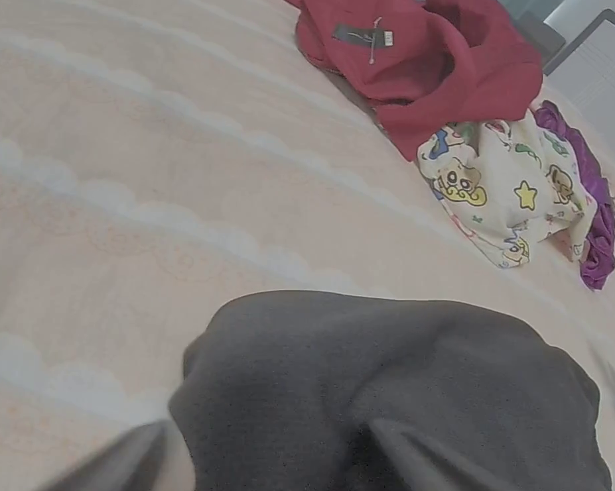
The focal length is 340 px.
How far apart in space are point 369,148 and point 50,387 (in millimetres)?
235

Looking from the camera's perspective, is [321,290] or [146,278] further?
[321,290]

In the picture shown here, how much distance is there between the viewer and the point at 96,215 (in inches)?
4.78

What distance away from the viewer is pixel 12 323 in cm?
8.7

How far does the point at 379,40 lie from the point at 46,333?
10.59 inches

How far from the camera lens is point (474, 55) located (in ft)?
0.769

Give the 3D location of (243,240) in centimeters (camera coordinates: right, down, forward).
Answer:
(-2.8, -0.2, 15.1)

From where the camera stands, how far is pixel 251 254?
149mm

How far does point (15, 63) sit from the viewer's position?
133 mm

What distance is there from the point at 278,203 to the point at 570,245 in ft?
1.267

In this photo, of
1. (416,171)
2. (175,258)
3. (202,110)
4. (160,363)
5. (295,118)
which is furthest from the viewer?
(416,171)

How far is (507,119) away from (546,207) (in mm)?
83

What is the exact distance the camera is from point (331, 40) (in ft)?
0.839

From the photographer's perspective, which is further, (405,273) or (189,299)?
(405,273)

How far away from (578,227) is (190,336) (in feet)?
1.360

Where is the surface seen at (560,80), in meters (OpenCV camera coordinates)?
(0.891, -0.569, 0.993)

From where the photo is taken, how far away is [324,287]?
0.528ft

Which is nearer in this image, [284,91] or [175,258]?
[175,258]

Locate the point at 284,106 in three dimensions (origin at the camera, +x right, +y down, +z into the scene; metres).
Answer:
(-0.014, -0.094, 0.223)

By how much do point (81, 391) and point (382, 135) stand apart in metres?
0.260

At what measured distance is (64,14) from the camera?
0.171 metres

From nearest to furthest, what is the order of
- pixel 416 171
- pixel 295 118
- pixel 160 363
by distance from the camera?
pixel 160 363, pixel 295 118, pixel 416 171

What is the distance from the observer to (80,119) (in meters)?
0.139
